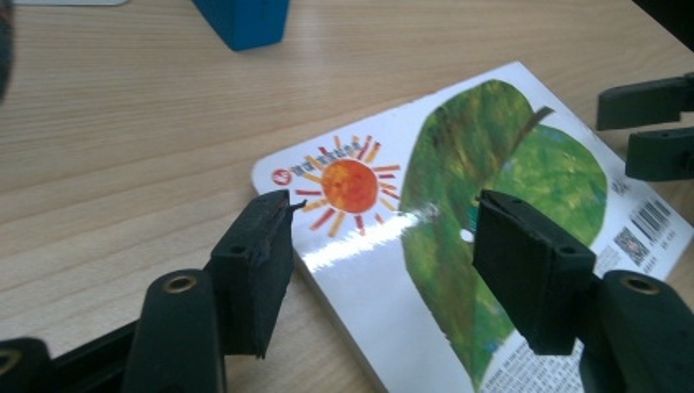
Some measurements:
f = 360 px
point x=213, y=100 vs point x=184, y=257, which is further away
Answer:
Probably point x=213, y=100.
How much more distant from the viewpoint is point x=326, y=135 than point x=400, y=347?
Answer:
The gap is 3.3 cm.
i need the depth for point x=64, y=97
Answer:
Point x=64, y=97 sits about 12.8 cm away.
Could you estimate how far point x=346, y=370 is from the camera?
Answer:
Around 11.2 cm.
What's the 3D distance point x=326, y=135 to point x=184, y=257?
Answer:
Around 6.9 cm, point to point.
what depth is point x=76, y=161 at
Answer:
Roughly 11.8 cm from the viewpoint.
